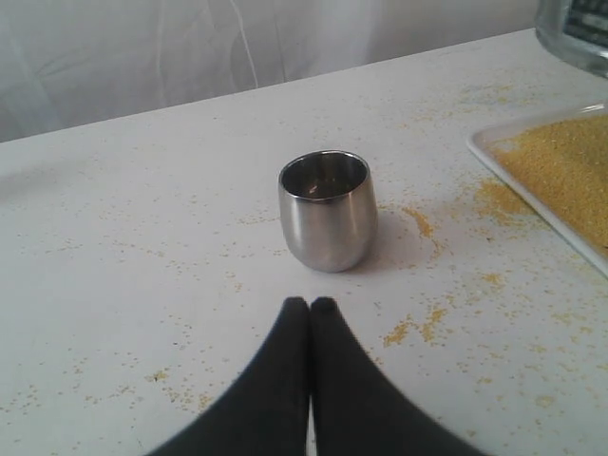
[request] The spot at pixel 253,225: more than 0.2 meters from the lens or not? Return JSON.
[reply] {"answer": true}
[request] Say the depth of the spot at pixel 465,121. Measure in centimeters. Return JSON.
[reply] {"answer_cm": 52.6}
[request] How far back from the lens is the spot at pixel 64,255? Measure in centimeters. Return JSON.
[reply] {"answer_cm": 42.0}
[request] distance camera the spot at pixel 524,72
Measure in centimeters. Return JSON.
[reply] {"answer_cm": 61.2}
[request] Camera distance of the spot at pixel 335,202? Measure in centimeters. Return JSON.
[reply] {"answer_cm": 30.6}
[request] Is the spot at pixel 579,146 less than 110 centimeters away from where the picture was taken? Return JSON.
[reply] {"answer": true}
